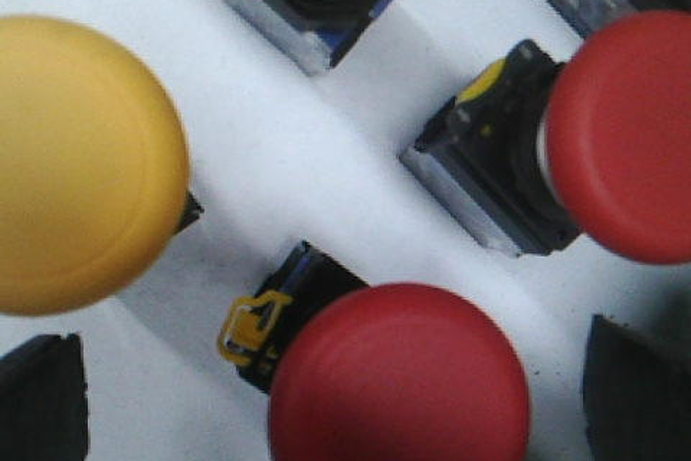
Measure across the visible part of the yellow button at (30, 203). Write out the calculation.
Actual size ≈ 3.7 cm
Endpoints: (30, 18), (30, 313)
Size in the image = 313 - 18 = 295 px
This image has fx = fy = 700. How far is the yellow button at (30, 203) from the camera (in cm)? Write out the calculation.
Depth = focal length × actual size / size in the image = 700 × 3.7 / 295 = 8.8 cm
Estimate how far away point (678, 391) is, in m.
0.083
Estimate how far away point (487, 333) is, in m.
0.100
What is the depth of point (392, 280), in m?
0.176
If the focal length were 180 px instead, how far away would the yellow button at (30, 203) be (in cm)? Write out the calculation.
Depth = focal length × actual size / size in the image = 180 × 3.7 / 295 = 2.3 cm
